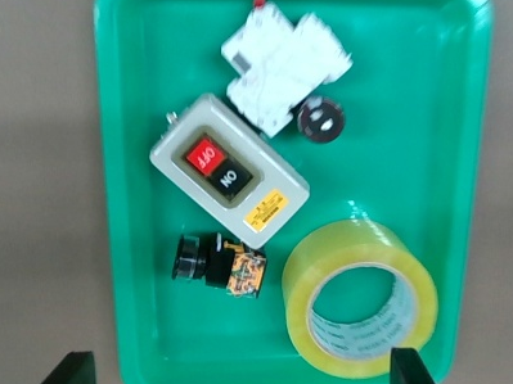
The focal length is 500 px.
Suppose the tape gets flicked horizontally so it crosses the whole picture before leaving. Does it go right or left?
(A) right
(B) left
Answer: B
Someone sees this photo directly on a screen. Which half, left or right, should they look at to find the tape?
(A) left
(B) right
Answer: B
